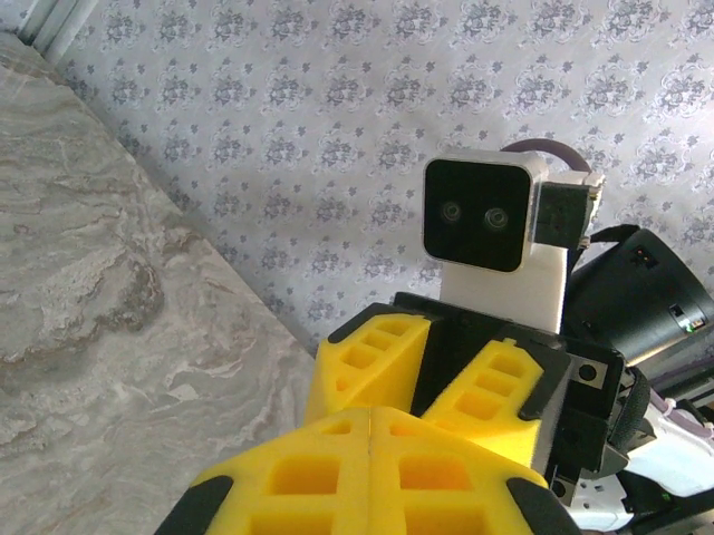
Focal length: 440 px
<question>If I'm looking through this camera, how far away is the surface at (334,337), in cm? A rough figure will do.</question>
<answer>Looks like 15 cm.</answer>
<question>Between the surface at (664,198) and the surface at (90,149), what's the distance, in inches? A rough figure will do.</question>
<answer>31 in or so.</answer>
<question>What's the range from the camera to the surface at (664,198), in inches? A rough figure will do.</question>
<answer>The surface at (664,198) sits about 23 in away.</answer>
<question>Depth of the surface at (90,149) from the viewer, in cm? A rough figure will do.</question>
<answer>It's about 59 cm away.</answer>
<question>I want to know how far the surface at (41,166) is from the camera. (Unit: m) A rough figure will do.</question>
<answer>Maybe 0.51 m.</answer>
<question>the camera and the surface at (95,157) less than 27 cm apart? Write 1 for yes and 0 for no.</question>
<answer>0</answer>
